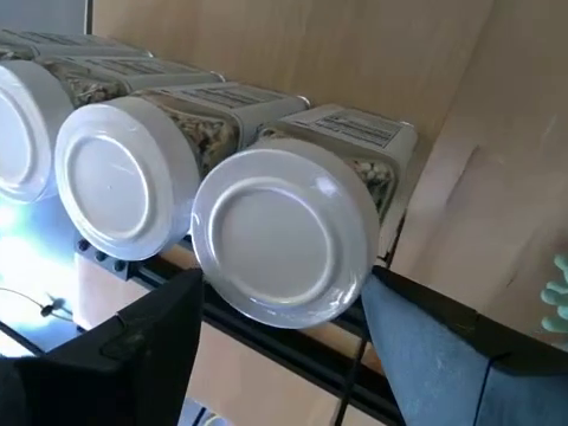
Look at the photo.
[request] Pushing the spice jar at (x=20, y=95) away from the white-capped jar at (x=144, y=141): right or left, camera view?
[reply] left
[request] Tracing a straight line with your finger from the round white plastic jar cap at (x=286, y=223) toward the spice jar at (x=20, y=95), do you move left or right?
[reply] left
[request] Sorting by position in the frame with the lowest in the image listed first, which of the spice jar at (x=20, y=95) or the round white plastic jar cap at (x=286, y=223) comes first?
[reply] the round white plastic jar cap
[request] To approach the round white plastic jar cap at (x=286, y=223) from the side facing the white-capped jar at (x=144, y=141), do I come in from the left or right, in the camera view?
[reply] left
